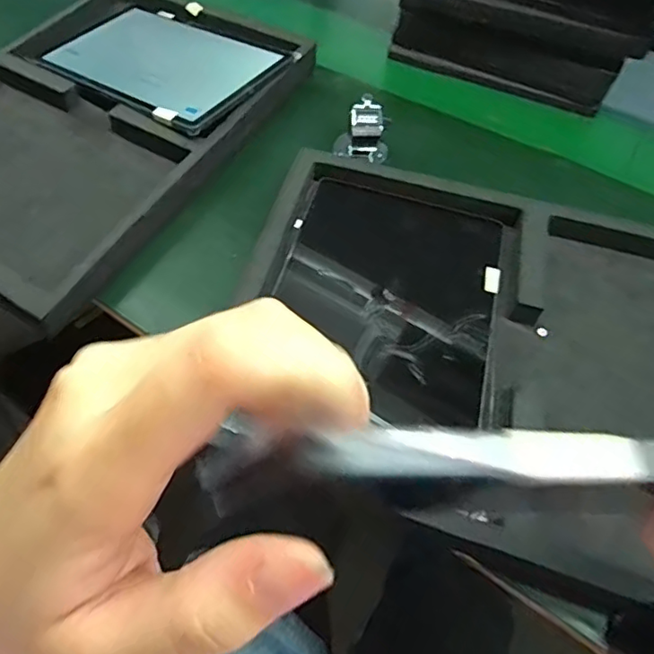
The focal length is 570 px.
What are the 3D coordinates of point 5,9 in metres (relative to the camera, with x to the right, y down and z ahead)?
(-0.449, -0.444, 0.697)

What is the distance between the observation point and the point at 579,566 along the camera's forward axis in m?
0.359

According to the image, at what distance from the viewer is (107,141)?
1.766 feet

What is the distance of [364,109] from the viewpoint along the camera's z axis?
539 mm

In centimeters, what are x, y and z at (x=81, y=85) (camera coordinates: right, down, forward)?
(-26.2, -25.8, 55.4)

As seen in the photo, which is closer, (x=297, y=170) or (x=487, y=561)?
(x=487, y=561)

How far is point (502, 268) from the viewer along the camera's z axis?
1.604 feet

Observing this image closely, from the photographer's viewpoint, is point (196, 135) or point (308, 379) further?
point (196, 135)

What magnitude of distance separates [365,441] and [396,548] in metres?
0.649

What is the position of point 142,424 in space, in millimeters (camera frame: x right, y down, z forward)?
(-35, 18, 110)

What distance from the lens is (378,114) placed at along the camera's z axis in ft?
1.779

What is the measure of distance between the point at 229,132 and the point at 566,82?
397 mm

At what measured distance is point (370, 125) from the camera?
540 mm

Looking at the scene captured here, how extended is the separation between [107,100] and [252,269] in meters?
0.273

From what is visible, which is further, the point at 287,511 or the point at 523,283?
the point at 287,511

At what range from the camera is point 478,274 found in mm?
486

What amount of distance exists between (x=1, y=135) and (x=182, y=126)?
202mm

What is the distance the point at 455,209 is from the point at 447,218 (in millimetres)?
12

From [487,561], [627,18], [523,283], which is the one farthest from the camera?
[627,18]

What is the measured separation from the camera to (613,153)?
65.9 centimetres

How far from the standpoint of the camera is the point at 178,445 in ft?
0.366

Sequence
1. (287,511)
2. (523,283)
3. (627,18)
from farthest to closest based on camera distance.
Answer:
1. (287,511)
2. (627,18)
3. (523,283)

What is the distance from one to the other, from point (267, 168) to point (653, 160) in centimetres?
41.2
